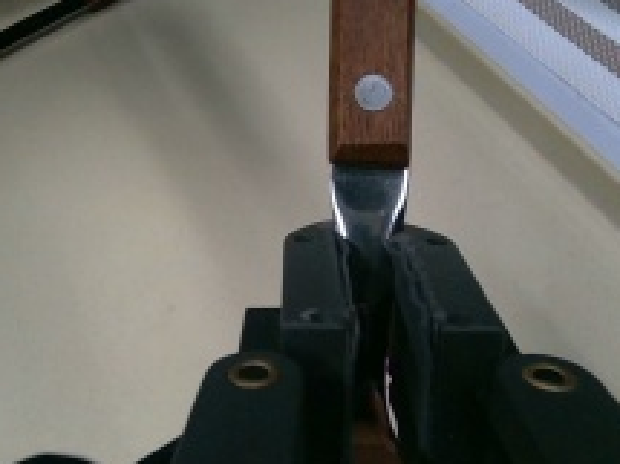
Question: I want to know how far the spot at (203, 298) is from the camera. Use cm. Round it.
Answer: 20 cm.

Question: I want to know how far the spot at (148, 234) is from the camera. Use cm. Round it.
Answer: 21 cm.

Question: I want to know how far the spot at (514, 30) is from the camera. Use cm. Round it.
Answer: 23 cm.

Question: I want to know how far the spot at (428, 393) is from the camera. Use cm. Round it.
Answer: 7 cm.

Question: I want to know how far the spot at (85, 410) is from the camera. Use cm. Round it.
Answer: 19 cm.

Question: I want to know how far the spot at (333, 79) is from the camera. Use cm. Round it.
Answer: 8 cm.

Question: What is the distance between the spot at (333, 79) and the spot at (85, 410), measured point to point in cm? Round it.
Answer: 15 cm.

